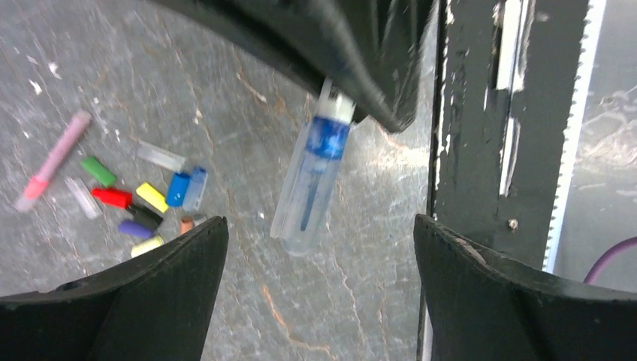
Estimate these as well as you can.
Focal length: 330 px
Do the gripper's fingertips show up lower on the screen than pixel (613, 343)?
No.
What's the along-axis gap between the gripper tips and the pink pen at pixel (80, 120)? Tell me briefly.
5.6 inches forward.
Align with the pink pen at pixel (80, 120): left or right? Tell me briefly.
Going by the photo, left.
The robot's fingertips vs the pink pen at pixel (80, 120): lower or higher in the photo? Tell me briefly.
The robot's fingertips are lower in the photo.
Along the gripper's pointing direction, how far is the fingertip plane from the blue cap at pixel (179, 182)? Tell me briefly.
About 4.2 inches.
